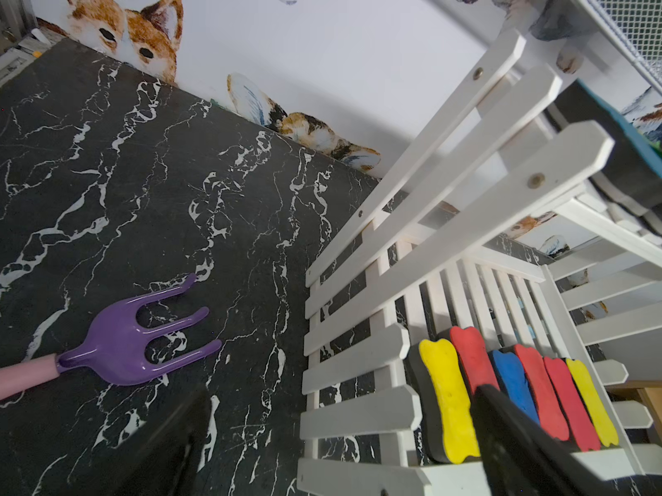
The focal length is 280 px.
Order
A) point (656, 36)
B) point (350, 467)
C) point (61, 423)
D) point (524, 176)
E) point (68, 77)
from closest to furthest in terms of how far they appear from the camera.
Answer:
point (524, 176) < point (350, 467) < point (61, 423) < point (656, 36) < point (68, 77)

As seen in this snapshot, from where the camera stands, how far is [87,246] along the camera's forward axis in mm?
275

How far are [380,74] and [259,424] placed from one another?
0.45m

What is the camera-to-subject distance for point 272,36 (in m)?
0.38

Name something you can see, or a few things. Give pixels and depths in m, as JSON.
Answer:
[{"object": "purple hand rake", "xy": [143, 339], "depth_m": 0.254}]

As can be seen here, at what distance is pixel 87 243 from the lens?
276 millimetres

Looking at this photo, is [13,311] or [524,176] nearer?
[524,176]

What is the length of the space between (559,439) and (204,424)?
0.28 metres

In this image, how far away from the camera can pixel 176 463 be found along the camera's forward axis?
0.08 metres

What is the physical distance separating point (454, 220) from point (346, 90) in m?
0.36

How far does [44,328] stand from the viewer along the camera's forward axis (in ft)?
0.77

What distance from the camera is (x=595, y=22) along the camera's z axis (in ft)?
0.81

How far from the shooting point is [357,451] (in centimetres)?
29.2

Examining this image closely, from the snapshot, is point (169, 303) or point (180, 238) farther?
point (180, 238)

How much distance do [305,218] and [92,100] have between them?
0.29 m

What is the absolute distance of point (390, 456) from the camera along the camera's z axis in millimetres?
167

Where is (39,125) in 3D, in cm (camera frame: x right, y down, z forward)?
(-31.3, -12.4, 30.9)

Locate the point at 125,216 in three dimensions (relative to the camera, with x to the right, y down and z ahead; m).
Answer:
(-0.216, -0.031, 0.303)
